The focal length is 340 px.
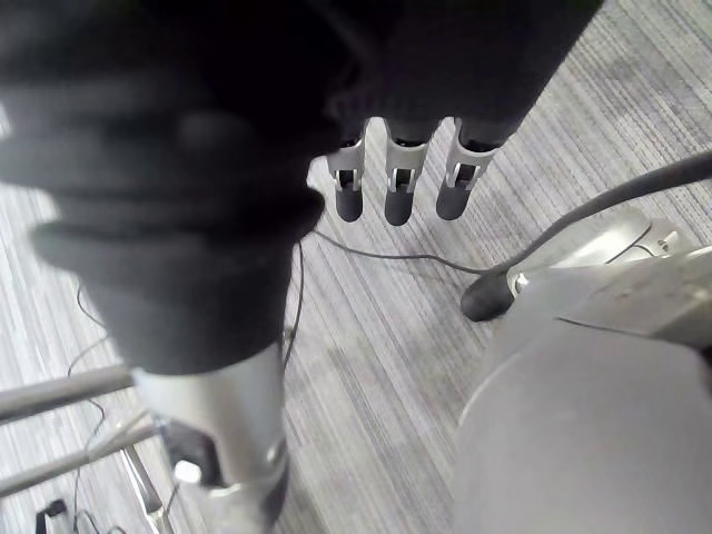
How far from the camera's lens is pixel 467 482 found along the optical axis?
133 millimetres

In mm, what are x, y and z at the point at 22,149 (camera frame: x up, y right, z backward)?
(18, -44, -45)

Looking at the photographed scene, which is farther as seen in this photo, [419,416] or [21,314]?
[21,314]

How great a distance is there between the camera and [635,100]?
1.822ft

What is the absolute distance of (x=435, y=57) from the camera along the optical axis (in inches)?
2.49

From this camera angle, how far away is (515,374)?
14.4 cm

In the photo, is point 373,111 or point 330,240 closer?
point 373,111

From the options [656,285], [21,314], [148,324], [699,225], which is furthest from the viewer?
[21,314]

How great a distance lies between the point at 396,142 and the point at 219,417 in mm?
112

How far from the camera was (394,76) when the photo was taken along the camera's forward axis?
0.07 metres

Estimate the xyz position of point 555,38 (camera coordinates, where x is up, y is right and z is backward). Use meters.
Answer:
(0.046, 0.039, -0.063)

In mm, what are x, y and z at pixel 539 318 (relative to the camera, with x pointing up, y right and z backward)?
(-22, 112, -196)

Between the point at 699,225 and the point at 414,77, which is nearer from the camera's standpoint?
the point at 414,77

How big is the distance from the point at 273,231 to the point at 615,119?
0.73 m

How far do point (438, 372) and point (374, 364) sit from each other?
5.37 inches

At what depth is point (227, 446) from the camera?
0.243ft

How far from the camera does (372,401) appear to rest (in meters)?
0.73

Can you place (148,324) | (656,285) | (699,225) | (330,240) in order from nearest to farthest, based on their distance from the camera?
(148,324), (656,285), (699,225), (330,240)

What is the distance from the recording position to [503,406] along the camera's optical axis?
135mm

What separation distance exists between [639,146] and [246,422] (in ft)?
2.42

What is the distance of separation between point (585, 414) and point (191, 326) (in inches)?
4.41

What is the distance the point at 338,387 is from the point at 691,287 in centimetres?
70.3

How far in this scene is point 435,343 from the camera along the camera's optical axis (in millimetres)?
668
